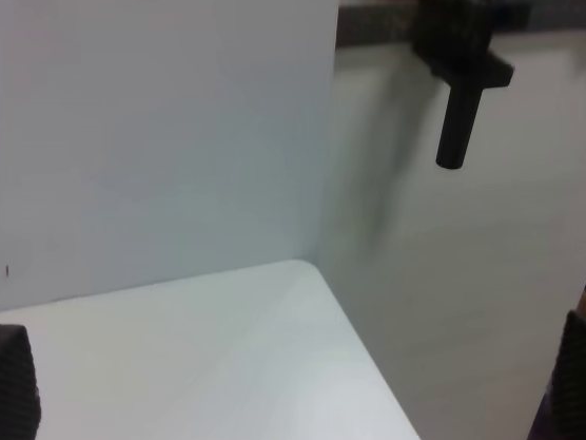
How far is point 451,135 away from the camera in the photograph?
1.943ft

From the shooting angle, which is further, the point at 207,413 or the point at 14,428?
the point at 207,413

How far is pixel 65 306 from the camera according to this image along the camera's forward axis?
623mm

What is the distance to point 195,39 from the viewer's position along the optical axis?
515mm

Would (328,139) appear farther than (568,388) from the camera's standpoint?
Yes

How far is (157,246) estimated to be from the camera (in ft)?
2.068

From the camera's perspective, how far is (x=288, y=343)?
1.989ft

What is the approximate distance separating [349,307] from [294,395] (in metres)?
0.239

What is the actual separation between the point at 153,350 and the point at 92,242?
0.117 metres

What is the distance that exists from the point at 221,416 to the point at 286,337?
0.373 ft

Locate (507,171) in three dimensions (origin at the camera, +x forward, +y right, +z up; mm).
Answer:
(747, 247, 56)

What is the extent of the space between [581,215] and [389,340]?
295mm

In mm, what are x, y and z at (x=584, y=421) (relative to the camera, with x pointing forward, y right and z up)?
(116, 52, -36)

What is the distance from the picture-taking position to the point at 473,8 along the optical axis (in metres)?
0.534

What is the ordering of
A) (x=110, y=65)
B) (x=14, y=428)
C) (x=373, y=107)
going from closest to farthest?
(x=14, y=428)
(x=110, y=65)
(x=373, y=107)

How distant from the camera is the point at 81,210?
57.7 centimetres

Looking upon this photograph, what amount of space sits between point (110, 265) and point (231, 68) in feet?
0.748

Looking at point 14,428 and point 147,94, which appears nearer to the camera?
point 14,428

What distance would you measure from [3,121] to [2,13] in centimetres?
8.7

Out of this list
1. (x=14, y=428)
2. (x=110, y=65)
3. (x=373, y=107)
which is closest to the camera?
(x=14, y=428)

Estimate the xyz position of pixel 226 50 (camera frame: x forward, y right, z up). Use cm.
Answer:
(53.0, -5.5, 14.0)

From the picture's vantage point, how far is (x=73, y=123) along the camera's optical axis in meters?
0.524

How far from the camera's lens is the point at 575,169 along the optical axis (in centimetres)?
78.8
